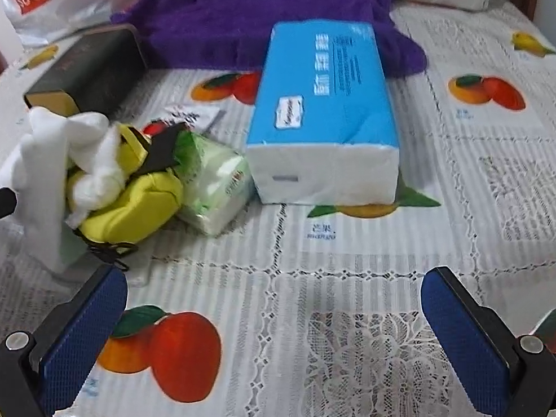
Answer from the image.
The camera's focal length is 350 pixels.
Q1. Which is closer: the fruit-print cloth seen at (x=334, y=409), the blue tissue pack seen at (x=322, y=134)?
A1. The fruit-print cloth.

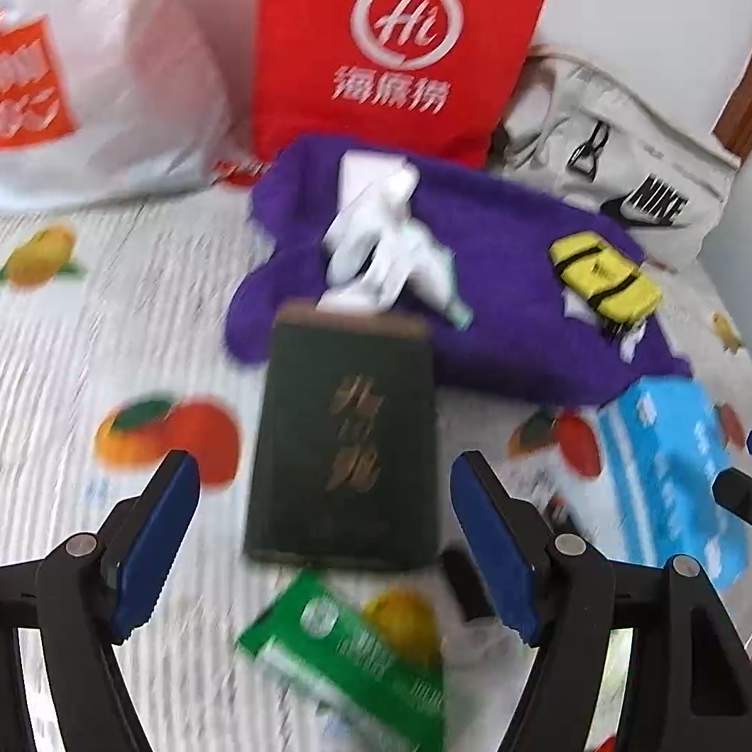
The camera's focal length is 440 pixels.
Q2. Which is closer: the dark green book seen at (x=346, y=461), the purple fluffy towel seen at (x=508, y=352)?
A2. The dark green book.

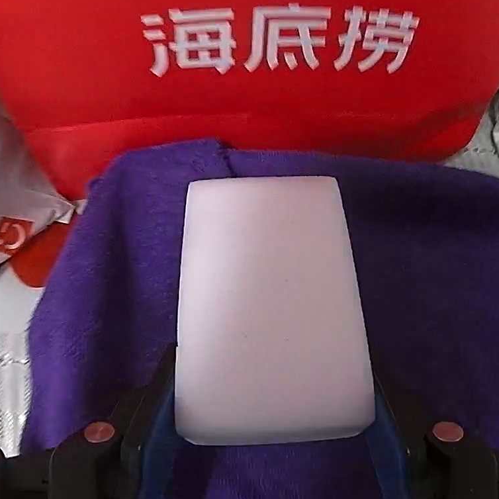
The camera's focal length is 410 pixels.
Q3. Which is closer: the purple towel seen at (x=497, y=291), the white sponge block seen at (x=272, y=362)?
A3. The white sponge block.

